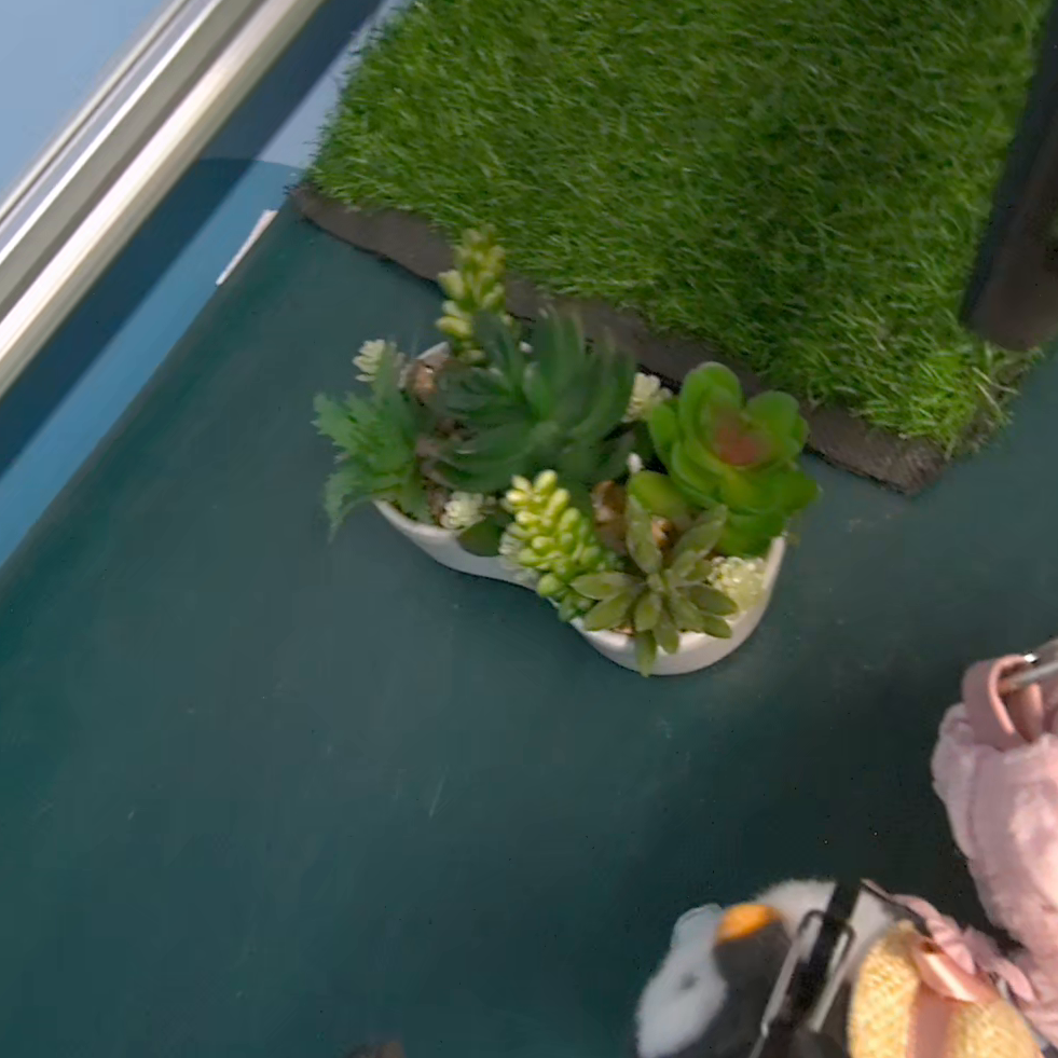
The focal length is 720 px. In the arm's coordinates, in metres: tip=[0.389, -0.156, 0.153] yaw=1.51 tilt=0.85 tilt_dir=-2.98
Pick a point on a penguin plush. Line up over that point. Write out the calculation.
Penguin plush: pixel (704, 1002)
Going straight down, the gripper lands at: (660, 1002)
Error right in the picture: about 0.009 m
Error up in the picture: about 0.001 m
Picture right, in the arm's axes = (cos(yaw), sin(yaw)) = (cos(1.51), sin(1.51)) = (0.061, 0.998)
Picture up, in the arm's axes = (-sin(yaw), cos(yaw)) = (-0.998, 0.061)
Move = error right * picture right + error up * picture up = 0.009 * (0.061, 0.998) + 0.001 * (-0.998, 0.061) = (0.000, 0.009) m
Target = tip + move = (0.389, -0.156) + (0.000, 0.009) = (0.389, -0.147) m
Distance to move = sqrt(0.000^2 + 0.009^2) = 0.009 m
Lined up before the move (within 0.02 m)? 0.009 < 0.02, so yes
